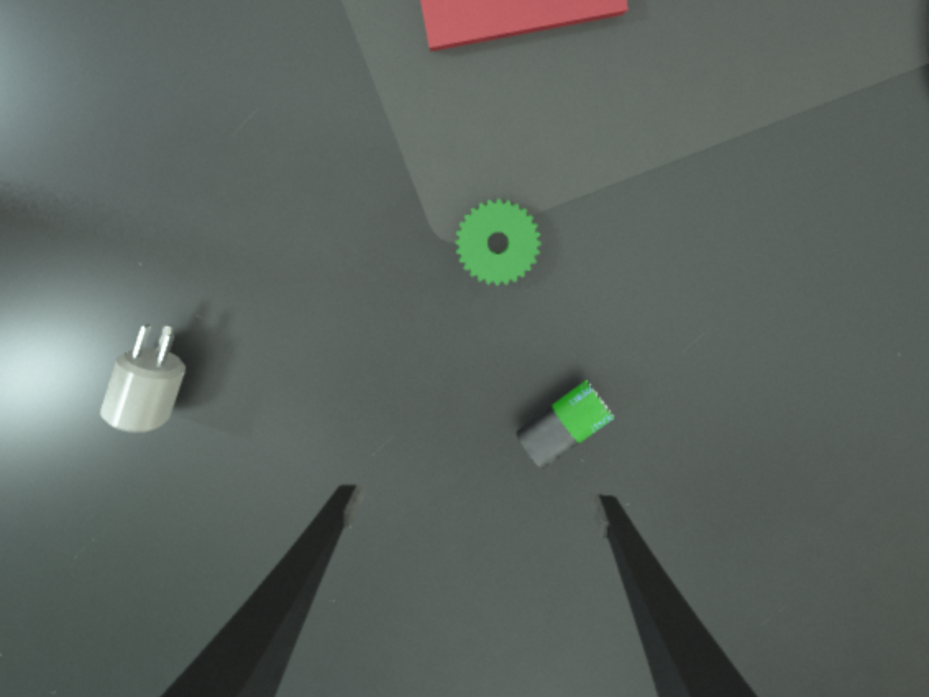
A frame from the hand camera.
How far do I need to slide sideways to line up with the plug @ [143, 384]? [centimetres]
Left by 17.3 centimetres.
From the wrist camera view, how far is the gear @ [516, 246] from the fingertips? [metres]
About 0.187 metres.
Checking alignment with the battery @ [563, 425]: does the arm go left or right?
Right.
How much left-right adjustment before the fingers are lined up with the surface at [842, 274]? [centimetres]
Right by 20.3 centimetres.
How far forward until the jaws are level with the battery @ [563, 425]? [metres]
About 0.164 metres.
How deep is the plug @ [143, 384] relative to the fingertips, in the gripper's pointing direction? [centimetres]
About 14.7 centimetres.
